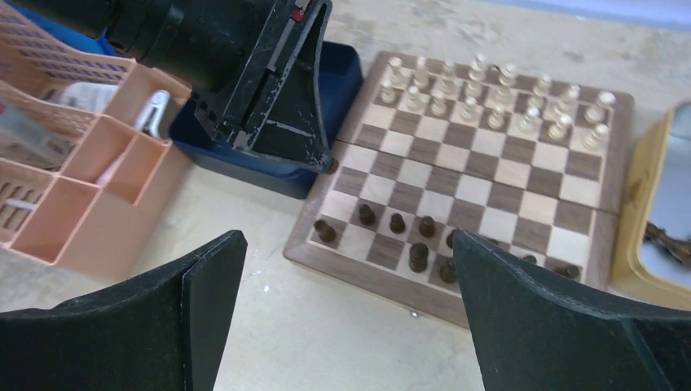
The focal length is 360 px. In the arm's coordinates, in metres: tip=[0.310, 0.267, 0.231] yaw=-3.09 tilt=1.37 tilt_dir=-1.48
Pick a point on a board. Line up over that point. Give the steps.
Board: at (521, 187)
Going straight down, the gripper lands at: (392, 318)
Offset right in the picture ≈ 0.135 m
Offset up in the picture ≈ 0.115 m
Picture right, in the arm's axes = (cos(yaw), sin(yaw)) = (cos(-3.09), sin(-3.09)) = (-0.999, -0.052)
Picture up, in the arm's axes = (-sin(yaw), cos(yaw)) = (0.052, -0.999)
Move = offset right * picture right + offset up * picture up = 0.135 * (-0.999, -0.052) + 0.115 * (0.052, -0.999) = (-0.129, -0.122) m
New position = tip + move = (0.310, 0.267) + (-0.129, -0.122) = (0.181, 0.145) m
Distance to move = sqrt((-0.129)^2 + (-0.122)^2) = 0.178 m
Lined up before the move (within 0.02 m)? 0.178 >= 0.02, so no
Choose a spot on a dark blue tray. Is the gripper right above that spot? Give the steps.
Dark blue tray: at (286, 179)
Going straight down, the gripper lands at: (392, 318)
Offset right in the picture ≈ -0.097 m
Offset up in the picture ≈ 0.131 m
Picture right, in the arm's axes = (cos(yaw), sin(yaw)) = (cos(-3.09), sin(-3.09)) = (-0.999, -0.052)
Picture up, in the arm's axes = (-sin(yaw), cos(yaw)) = (0.052, -0.999)
Move = offset right * picture right + offset up * picture up = -0.097 * (-0.999, -0.052) + 0.131 * (0.052, -0.999) = (0.104, -0.126) m
New position = tip + move = (0.310, 0.267) + (0.104, -0.126) = (0.414, 0.141) m
Distance to move = sqrt(0.104^2 + (-0.126)^2) = 0.163 m
Lined up (within 0.02 m)? 0.163 >= 0.02, so no
